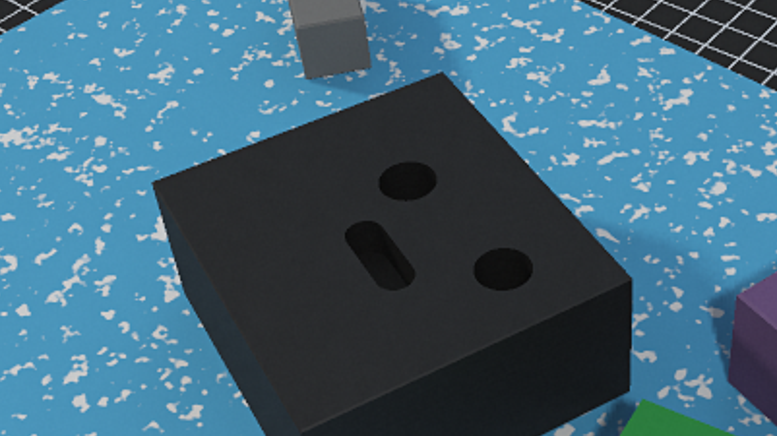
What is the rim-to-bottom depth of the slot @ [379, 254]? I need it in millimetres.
~12 mm
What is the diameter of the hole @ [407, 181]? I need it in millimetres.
~16 mm
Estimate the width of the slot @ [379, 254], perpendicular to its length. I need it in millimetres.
~10 mm
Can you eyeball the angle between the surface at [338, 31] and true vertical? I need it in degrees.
~2 degrees
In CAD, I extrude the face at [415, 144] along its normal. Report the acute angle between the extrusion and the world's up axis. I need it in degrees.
~0 degrees
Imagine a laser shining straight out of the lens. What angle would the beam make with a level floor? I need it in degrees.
~43 degrees
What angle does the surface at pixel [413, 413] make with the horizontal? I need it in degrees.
~90 degrees
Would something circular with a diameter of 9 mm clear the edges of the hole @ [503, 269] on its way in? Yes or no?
yes
